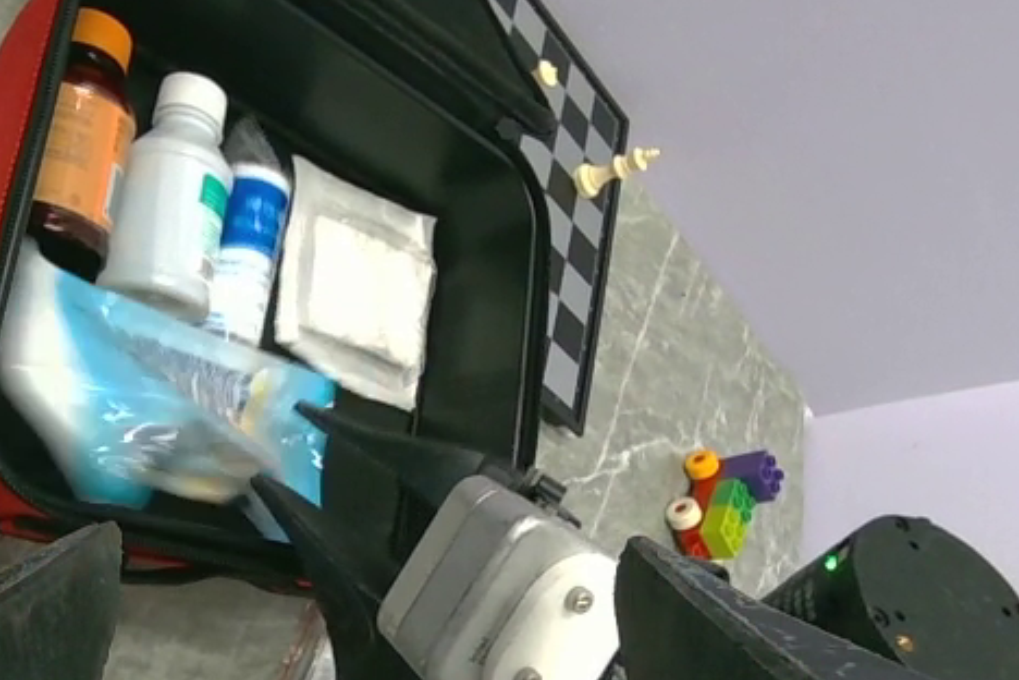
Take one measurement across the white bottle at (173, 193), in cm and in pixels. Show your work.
Physical size ≈ 3.9 cm
Endpoints: (125, 181), (225, 206)
Size in the image = sqrt((225 - 125)^2 + (206 - 181)^2) = 103 px
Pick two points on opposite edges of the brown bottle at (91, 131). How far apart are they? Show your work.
Physical size ≈ 9.9 cm
Endpoints: (60, 264), (117, 22)
Size in the image = sqrt((117 - 60)^2 + (264 - 22)^2) = 249 px
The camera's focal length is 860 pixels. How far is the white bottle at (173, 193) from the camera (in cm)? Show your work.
Distance from the camera = focal length * physical size / size in the image = 860 * 3.9 / 103 = 32.6 cm
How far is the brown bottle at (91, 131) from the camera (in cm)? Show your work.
Distance from the camera = focal length * physical size / size in the image = 860 * 9.9 / 249 = 34.2 cm
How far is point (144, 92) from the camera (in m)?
0.37
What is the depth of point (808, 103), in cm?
67.6
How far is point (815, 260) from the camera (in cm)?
82.1
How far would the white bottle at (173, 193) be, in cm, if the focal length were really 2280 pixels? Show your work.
Distance from the camera = focal length * physical size / size in the image = 2280 * 3.9 / 103 = 86.3 cm
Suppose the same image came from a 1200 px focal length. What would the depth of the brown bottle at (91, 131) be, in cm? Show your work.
Distance from the camera = focal length * physical size / size in the image = 1200 * 9.9 / 249 = 47.7 cm
